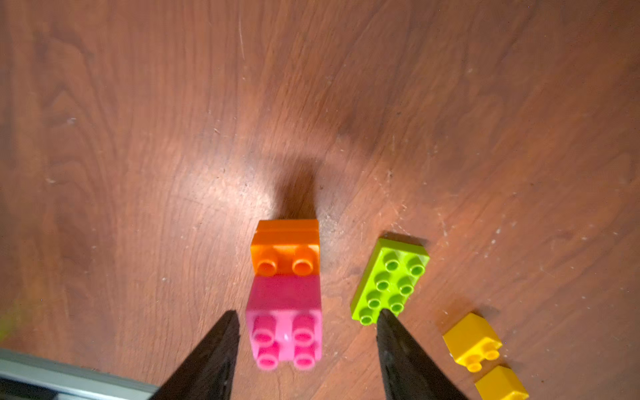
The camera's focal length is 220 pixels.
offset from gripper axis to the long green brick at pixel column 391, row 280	right: 0.052 metres / down: 0.023 metres
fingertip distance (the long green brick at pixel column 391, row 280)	0.073 metres
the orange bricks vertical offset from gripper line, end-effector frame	up: 0.023 metres
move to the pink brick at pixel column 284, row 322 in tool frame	left: 0.011 metres / up: 0.003 metres / back: 0.001 metres
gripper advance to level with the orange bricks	0.019 metres
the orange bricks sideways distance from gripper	left: 0.012 metres
